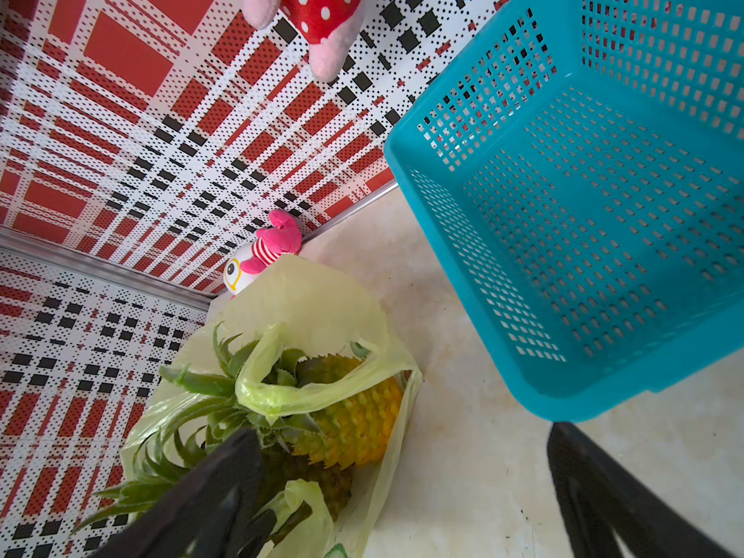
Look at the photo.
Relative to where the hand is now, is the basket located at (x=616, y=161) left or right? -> Should be right.
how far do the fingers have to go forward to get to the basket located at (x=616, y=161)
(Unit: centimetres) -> Roughly 26.7 centimetres ahead of the tips.
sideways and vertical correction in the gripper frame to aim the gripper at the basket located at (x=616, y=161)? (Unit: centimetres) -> The gripper should go 21.4 centimetres to the right and 4.3 centimetres up.
